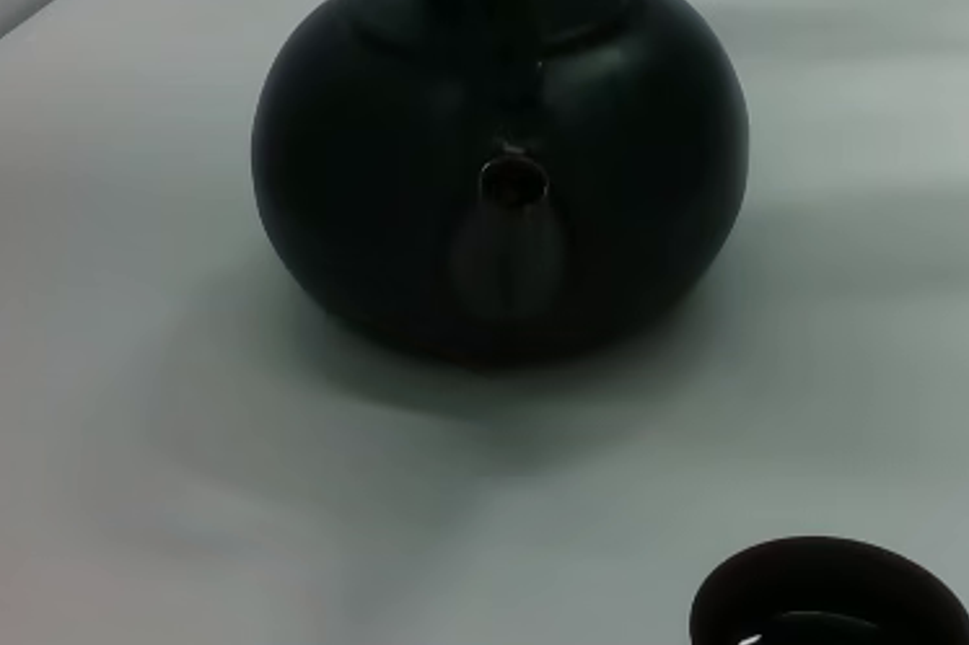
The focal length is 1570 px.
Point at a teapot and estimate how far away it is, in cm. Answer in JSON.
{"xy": [496, 182], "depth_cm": 36.2}
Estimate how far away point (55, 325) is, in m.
0.454
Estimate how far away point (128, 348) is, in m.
0.440
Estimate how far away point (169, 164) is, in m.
0.538
